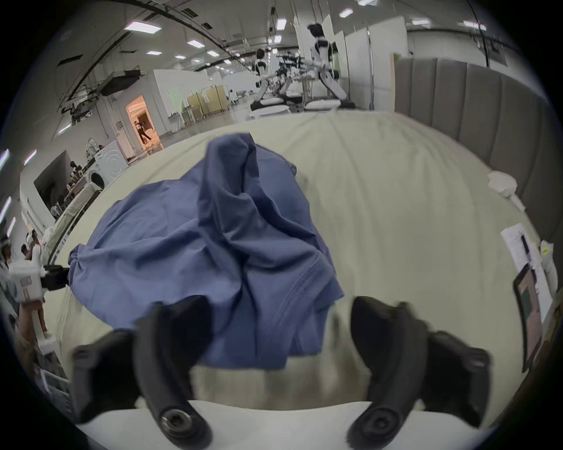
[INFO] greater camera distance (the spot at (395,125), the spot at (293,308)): the spot at (395,125)
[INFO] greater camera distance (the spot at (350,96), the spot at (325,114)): the spot at (350,96)
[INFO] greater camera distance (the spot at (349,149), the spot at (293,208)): the spot at (349,149)
